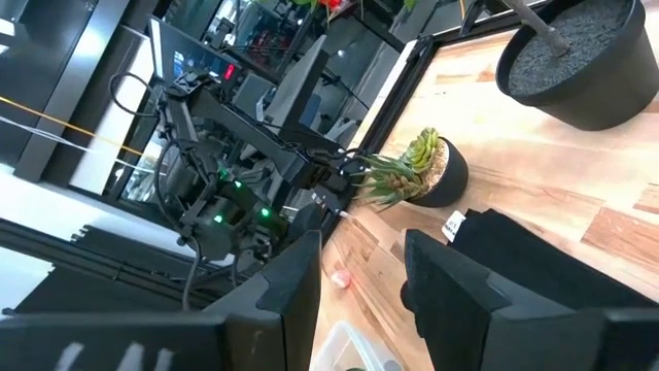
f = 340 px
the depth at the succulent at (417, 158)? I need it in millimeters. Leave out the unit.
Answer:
459
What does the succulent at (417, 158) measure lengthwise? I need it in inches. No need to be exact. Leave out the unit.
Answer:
2
